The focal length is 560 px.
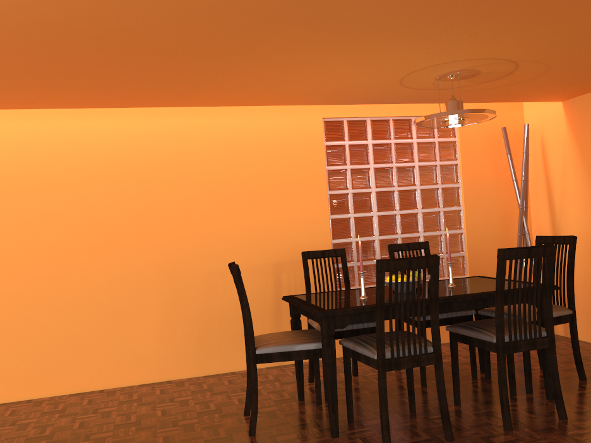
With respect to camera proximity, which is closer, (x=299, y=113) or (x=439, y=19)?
(x=439, y=19)

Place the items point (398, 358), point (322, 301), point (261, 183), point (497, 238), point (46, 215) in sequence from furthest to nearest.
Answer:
point (497, 238) → point (261, 183) → point (46, 215) → point (322, 301) → point (398, 358)

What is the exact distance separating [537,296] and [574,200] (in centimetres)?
173

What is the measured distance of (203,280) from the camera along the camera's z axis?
3.76m

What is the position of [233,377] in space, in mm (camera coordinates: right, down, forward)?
(-406, 1020, 3651)

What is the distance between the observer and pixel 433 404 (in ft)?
9.41

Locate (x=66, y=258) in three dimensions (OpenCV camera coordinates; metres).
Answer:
(-1.45, 0.23, 3.55)

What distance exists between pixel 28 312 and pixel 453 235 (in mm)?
3008

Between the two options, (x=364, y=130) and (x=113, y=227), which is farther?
(x=364, y=130)

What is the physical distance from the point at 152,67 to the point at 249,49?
47 centimetres

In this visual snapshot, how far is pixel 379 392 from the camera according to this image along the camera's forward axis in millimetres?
2349

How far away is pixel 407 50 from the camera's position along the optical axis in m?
2.52

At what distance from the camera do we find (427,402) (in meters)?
2.89

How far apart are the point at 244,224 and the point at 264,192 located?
0.87 feet

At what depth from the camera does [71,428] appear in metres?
2.88

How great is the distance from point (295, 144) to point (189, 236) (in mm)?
984

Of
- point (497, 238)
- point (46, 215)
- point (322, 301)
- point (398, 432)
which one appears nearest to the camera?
point (398, 432)

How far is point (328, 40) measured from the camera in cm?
229

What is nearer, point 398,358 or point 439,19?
point 439,19

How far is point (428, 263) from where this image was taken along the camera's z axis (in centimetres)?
235

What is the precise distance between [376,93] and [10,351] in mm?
2730

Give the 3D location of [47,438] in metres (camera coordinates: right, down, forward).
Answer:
(-1.22, 1.07, 2.76)

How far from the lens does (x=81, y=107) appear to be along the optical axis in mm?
3171
